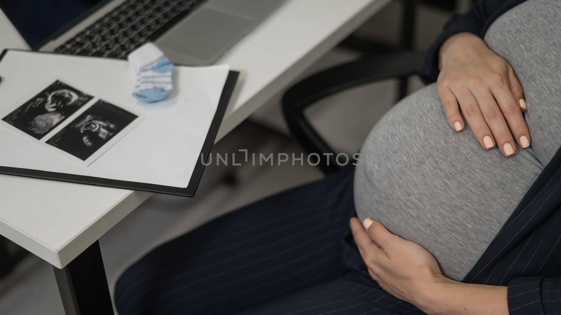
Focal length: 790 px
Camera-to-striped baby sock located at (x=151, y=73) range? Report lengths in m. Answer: 0.928
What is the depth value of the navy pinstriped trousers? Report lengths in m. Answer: 0.990
